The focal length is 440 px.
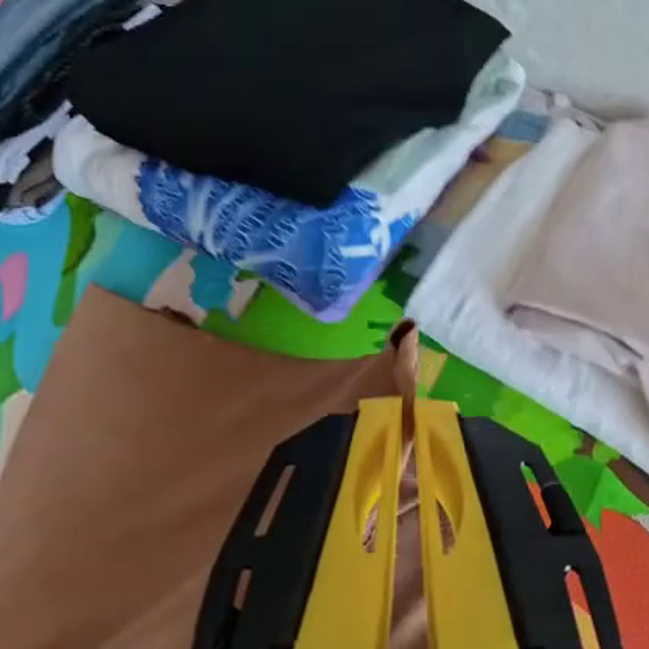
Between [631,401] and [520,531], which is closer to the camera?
[520,531]

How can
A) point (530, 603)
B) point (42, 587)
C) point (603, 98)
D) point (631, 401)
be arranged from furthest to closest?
point (603, 98), point (42, 587), point (631, 401), point (530, 603)

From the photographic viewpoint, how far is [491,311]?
1.038 ft

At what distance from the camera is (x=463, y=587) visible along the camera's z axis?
0.061 m

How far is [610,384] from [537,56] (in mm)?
414

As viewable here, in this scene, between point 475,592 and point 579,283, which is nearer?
point 475,592

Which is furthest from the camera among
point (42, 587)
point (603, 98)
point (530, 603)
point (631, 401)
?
point (603, 98)

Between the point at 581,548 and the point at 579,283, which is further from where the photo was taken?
the point at 579,283

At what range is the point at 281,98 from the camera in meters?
0.297

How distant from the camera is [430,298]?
0.333 m

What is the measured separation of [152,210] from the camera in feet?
1.179

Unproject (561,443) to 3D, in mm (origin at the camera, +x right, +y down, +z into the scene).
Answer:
(190, 92, 309)

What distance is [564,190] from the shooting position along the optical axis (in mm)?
350

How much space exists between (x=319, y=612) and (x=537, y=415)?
0.316m

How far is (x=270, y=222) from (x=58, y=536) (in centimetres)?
32.9

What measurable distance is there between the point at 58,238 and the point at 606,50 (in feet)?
2.199

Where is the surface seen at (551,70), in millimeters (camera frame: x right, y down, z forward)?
(257, -325, 450)

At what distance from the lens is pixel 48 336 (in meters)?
0.439

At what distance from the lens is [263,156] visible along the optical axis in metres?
0.293

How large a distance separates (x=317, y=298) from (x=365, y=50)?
19.1 cm

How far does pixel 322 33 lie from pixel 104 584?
479 mm

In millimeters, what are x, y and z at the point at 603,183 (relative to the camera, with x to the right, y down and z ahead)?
(243, -138, 338)

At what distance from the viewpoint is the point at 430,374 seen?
351 millimetres
